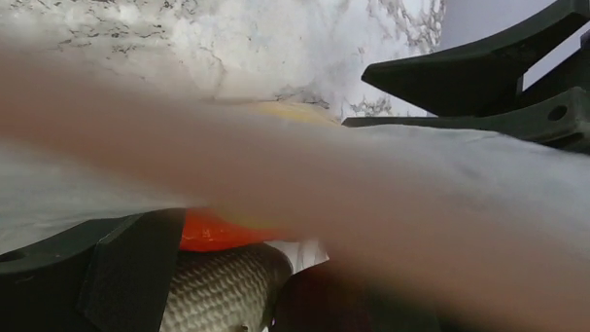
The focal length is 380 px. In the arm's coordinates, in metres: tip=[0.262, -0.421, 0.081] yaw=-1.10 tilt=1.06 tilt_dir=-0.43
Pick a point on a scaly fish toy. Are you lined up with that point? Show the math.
Scaly fish toy: at (224, 293)
Where the gripper would land if lowered straight down: (255, 188)
Offset right in the image ≈ -0.006 m
Offset up in the image ≈ -0.054 m
Image right, in the arm's axes = (cos(yaw), sin(yaw)) = (cos(-1.10), sin(-1.10)) = (0.454, -0.891)
Image up, in the arm's axes = (-sin(yaw), cos(yaw)) = (0.891, 0.454)
Move = offset right · image right + offset up · image up = -0.006 · (0.454, -0.891) + (-0.054) · (0.891, 0.454) = (-0.051, -0.019) m
Target = tip + move = (0.262, -0.421) + (-0.051, -0.019) = (0.211, -0.440) m
Distance to move = √((-0.051)² + (-0.019)²) = 0.054 m
Lined up (within 0.02 m)? 0.054 ≥ 0.02, so no
